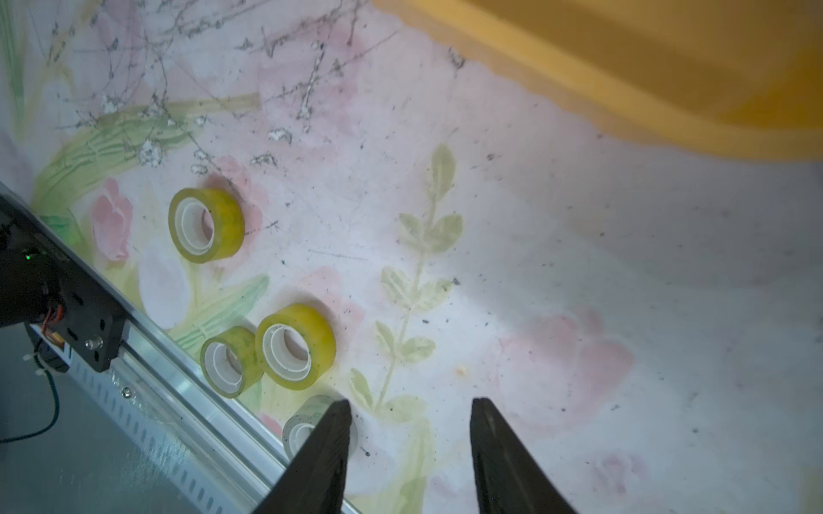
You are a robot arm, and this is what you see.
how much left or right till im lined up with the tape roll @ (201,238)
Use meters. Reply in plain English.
The off-center distance of the tape roll @ (201,238) from the gripper centerline is 0.144 meters left.

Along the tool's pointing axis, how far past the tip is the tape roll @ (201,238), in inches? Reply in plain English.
Projected onto the approach axis, the distance from the fingertips to the tape roll @ (201,238) comes to 4.7 inches.

